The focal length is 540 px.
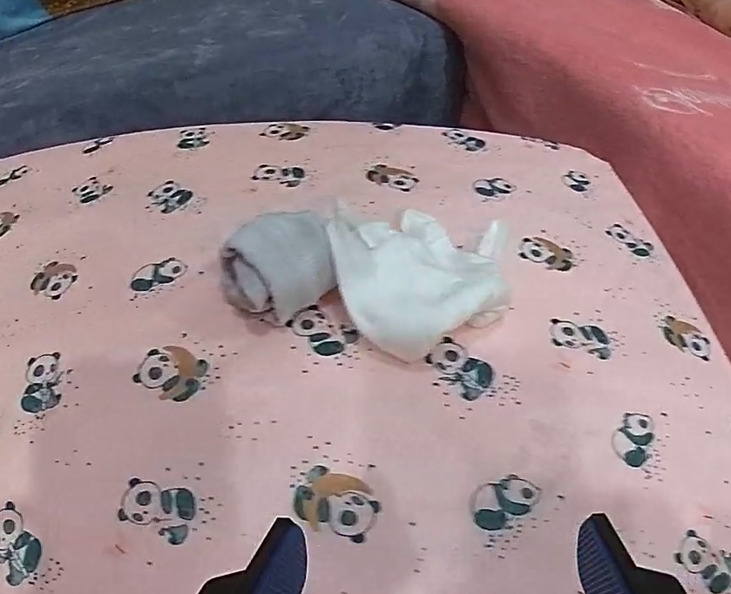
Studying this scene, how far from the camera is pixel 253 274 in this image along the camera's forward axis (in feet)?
0.79

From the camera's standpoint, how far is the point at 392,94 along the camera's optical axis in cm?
66.6

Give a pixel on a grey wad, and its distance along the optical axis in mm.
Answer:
(270, 270), 238 mm

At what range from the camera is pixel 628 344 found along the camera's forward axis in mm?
273

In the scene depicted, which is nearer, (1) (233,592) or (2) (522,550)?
(1) (233,592)

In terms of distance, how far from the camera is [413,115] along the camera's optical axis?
2.319 feet

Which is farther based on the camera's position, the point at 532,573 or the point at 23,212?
the point at 23,212

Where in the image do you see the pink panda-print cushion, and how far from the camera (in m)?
(82, 426), 0.219 m

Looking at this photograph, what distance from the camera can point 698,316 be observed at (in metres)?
0.30

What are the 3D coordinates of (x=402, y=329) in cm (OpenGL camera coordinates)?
(1.7, -1.5, -24.3)

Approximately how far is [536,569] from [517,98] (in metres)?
0.53

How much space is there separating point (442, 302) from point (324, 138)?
0.20 meters

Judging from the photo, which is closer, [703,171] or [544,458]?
[544,458]

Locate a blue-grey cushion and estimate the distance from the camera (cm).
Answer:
(188, 70), 52.1 cm

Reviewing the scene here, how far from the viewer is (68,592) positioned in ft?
0.55

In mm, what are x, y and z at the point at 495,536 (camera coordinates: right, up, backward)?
(51, -96, -195)

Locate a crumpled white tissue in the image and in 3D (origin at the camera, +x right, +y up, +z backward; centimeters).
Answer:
(422, 281), at (2.7, 0.7, -25.4)

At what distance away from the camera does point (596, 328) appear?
11.00 inches

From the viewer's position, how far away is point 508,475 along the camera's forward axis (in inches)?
8.46

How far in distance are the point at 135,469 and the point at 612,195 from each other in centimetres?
37.2

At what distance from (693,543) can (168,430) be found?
0.801 ft
